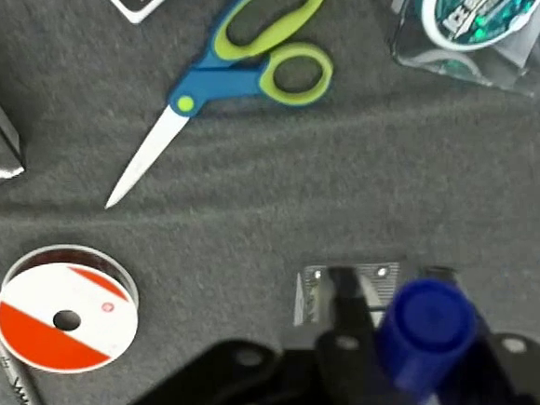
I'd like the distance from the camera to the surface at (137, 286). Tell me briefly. The camera is 50.7 centimeters from the surface at (137, 286).
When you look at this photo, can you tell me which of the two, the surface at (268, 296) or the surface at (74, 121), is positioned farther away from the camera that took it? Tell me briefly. It would be the surface at (268, 296).
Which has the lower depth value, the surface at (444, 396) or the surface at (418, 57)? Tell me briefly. The surface at (444, 396) is the nearer one.
